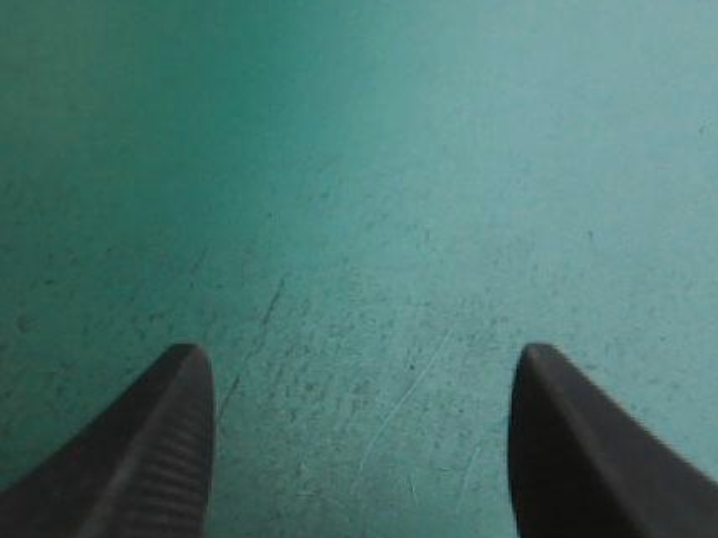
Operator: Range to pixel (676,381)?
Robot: About 0.408 meters.
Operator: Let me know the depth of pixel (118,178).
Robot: About 0.458 meters.
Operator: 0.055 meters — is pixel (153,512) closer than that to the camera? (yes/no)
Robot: No.
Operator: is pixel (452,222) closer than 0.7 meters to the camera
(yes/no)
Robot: Yes.
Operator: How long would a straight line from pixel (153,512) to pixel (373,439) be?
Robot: About 0.320 meters.
